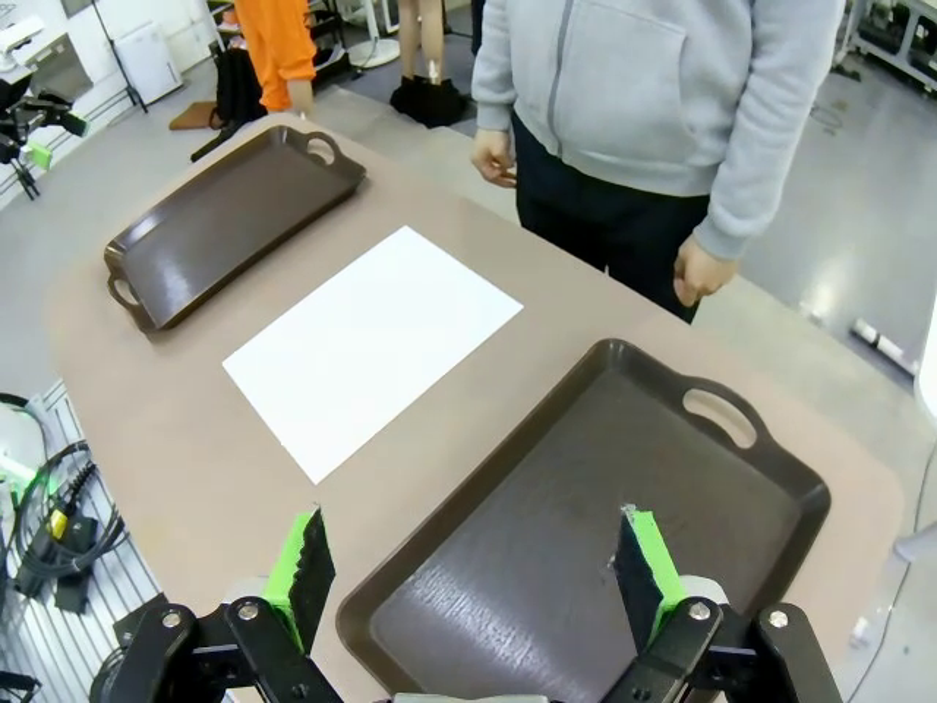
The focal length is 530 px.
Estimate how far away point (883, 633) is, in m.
1.009
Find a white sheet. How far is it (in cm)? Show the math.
Location: (337, 366)
Endpoints: (268, 424), (460, 264)
Span in pixels = √((460 − 268)² + (424 − 264)²) = 250 px
Physical span ≈ 29.4 cm
Distance from the camera = focal length × physical span / span in pixels = 530 × 29.4 / 250 = 62.3 cm
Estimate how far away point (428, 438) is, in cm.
51.4
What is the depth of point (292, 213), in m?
0.721
